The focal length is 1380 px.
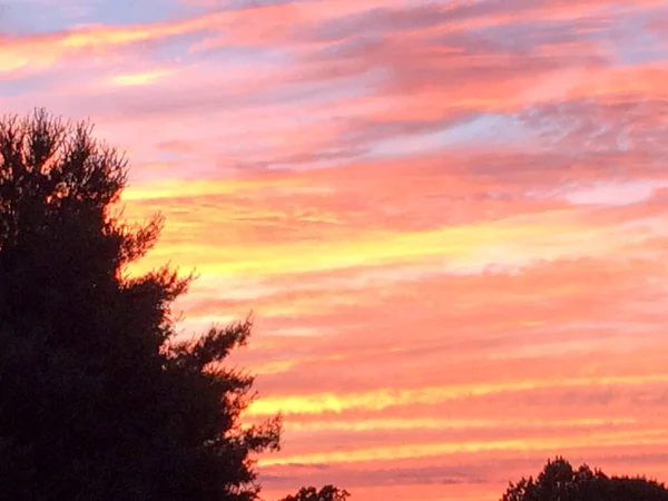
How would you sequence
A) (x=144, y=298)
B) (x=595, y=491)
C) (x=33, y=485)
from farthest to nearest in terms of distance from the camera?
(x=595, y=491) > (x=144, y=298) > (x=33, y=485)

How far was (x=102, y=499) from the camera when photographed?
96.9ft

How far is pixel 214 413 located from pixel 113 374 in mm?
3228

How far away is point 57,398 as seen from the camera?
98.0ft

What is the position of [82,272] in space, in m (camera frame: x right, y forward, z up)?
(-5.93, 32.53, -0.51)

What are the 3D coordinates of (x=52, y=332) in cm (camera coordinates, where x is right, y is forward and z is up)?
(-643, 3152, -187)

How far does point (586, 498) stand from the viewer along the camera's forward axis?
67875 millimetres

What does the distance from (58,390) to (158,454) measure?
300 centimetres

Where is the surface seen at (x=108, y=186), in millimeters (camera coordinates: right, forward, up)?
(-5990, 36594, 1701)

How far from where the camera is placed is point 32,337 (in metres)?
29.8

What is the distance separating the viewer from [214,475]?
33281 mm

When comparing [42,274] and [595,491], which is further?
[595,491]

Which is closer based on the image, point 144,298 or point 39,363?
point 39,363

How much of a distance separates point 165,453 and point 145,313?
4141 mm

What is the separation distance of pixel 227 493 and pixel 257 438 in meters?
4.86

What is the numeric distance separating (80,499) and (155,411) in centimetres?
343

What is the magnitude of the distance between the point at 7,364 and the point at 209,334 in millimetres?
10824

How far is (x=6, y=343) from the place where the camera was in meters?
29.7

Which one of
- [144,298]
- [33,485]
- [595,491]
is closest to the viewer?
[33,485]

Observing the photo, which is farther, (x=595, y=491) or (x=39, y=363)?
(x=595, y=491)

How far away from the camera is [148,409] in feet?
106

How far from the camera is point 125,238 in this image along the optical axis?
119 ft

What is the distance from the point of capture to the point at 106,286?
33062mm
